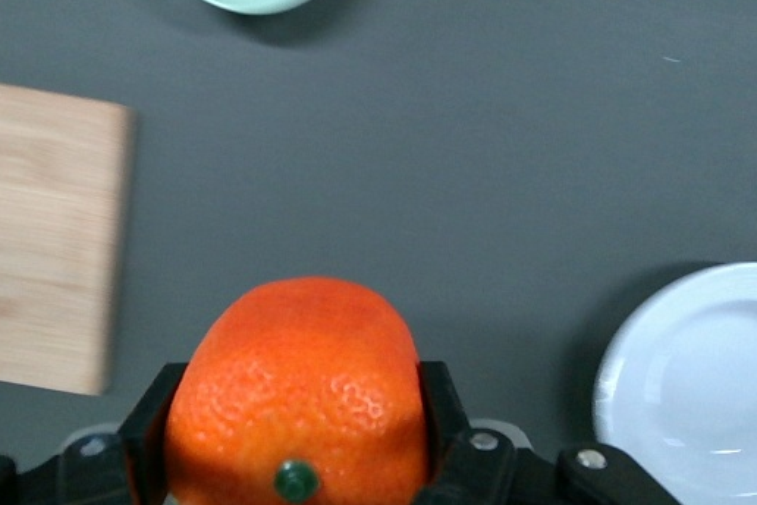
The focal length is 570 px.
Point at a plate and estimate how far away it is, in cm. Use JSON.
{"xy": [700, 388], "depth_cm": 45.1}
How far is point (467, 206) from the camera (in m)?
0.448
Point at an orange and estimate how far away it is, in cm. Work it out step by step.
Location: (297, 426)
Endpoints: (170, 410), (421, 410)
Size in pixels = 421 - 170 = 251 px
True size ≈ 5.8 cm
Distance from the camera = focal length × true size / size in pixels = 570 × 5.8 / 251 = 13.2 cm
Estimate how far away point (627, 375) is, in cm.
42.9
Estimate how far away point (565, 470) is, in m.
0.106
